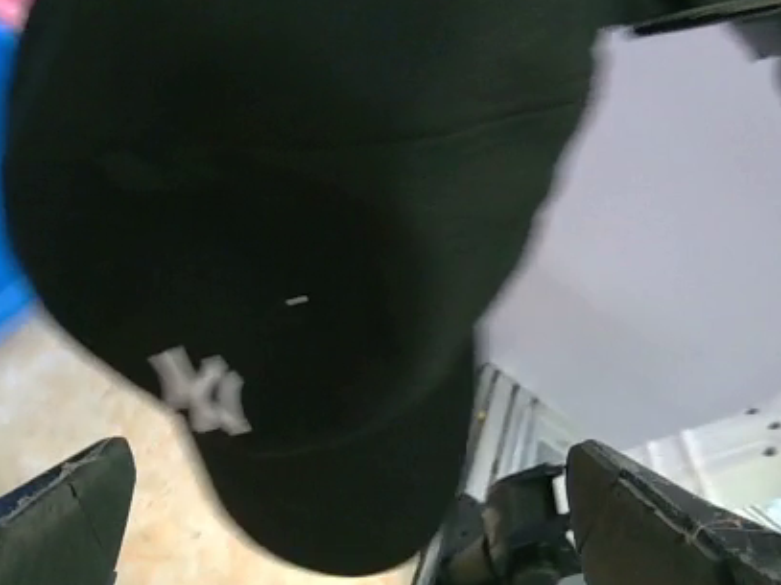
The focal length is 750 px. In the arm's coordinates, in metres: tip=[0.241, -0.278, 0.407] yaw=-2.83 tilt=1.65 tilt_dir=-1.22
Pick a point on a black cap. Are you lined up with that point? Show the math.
Black cap: at (290, 121)
Where the gripper would land, going straight down: below the picture
Offset right in the picture ≈ -0.029 m
Offset up in the picture ≈ 0.066 m
Picture right, in the arm's axes = (cos(yaw), sin(yaw)) = (cos(-2.83), sin(-2.83)) = (-0.952, -0.307)
Picture up, in the arm's axes = (-sin(yaw), cos(yaw)) = (0.307, -0.952)
Move = offset right · picture right + offset up · picture up = -0.029 · (-0.952, -0.307) + 0.066 · (0.307, -0.952) = (0.048, -0.054) m
New position = tip + move = (0.241, -0.278) + (0.048, -0.054) = (0.289, -0.332) m
Length of the move = √(0.048² + (-0.054)²) = 0.072 m
Lined up (within 0.02 m)? 0.072 ≥ 0.02, so no
